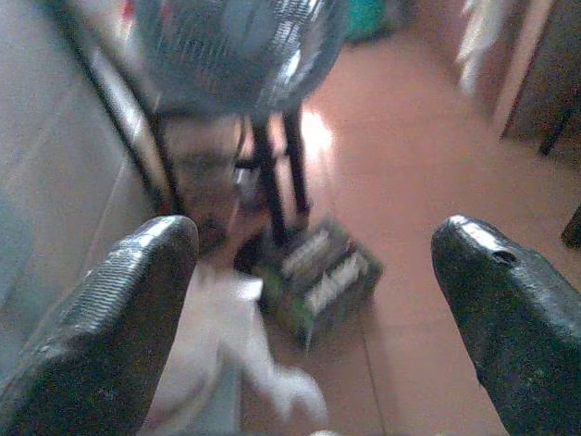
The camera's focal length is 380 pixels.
**So which is further, the spot at pixel (134, 142) or the spot at pixel (465, 263)?**
spot at pixel (134, 142)

**So which is further, the spot at pixel (367, 374) or the spot at pixel (483, 323)?**
spot at pixel (367, 374)

**So which is further, the spot at pixel (205, 41) or the spot at pixel (371, 320)?**
spot at pixel (371, 320)

**Looking at this photo, what's the depth of the spot at pixel (176, 121) in millimeters?**
887

